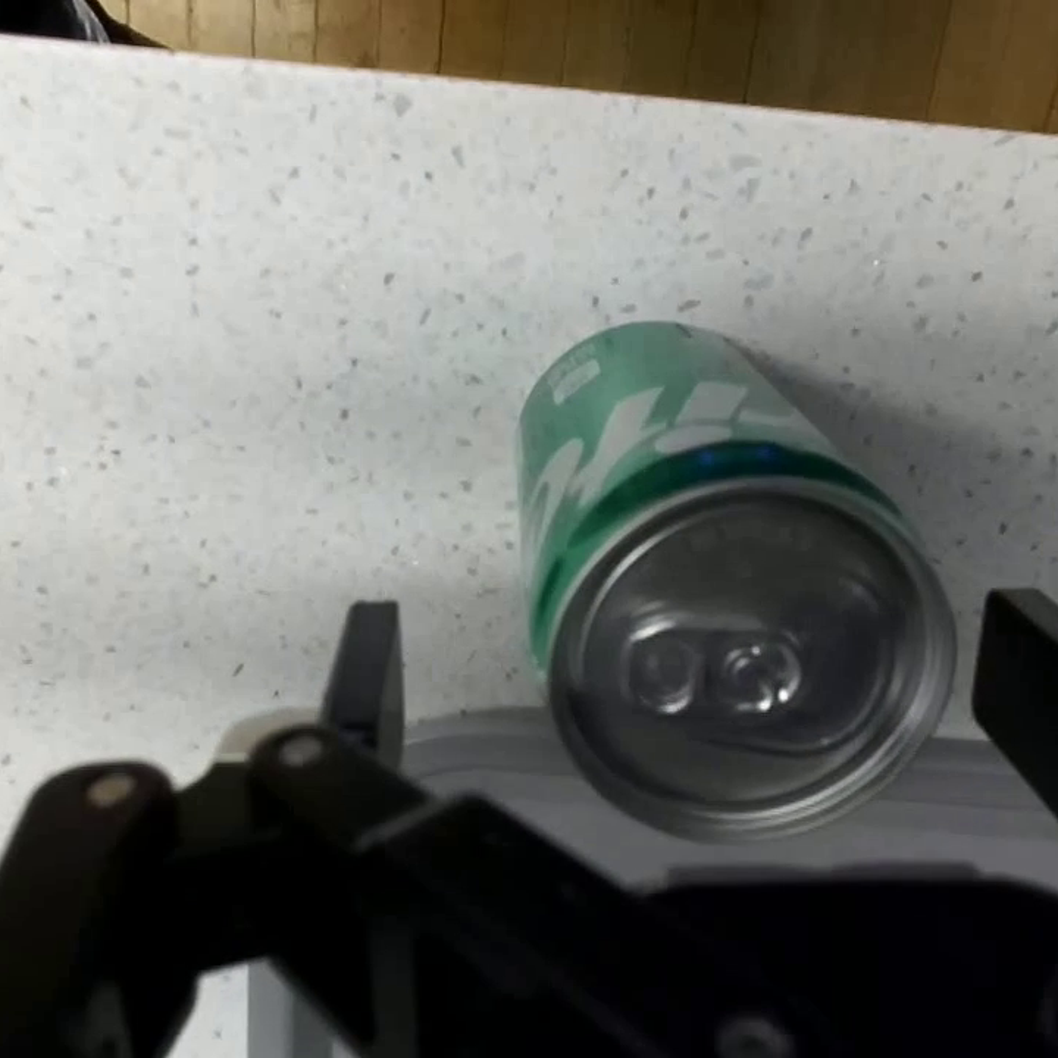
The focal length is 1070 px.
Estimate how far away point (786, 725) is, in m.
0.145
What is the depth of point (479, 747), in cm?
24.5
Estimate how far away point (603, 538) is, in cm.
13.6
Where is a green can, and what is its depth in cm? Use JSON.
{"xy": [744, 629], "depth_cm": 13.9}
